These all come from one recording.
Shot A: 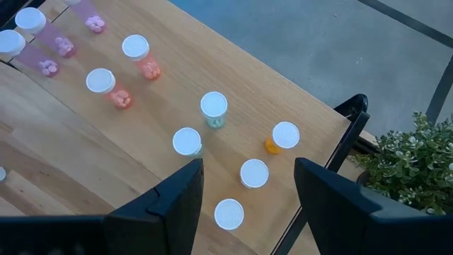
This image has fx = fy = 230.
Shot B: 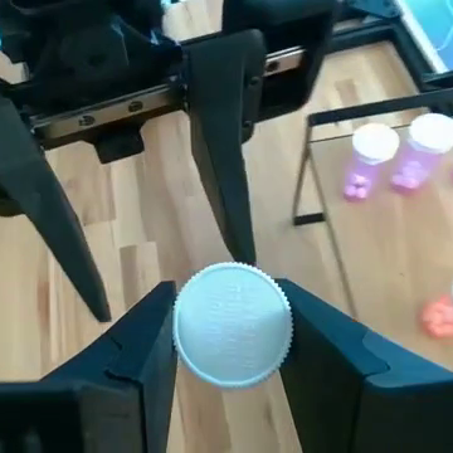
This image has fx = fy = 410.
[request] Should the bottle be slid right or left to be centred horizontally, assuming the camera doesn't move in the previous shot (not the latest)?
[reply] right
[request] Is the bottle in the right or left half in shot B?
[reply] right
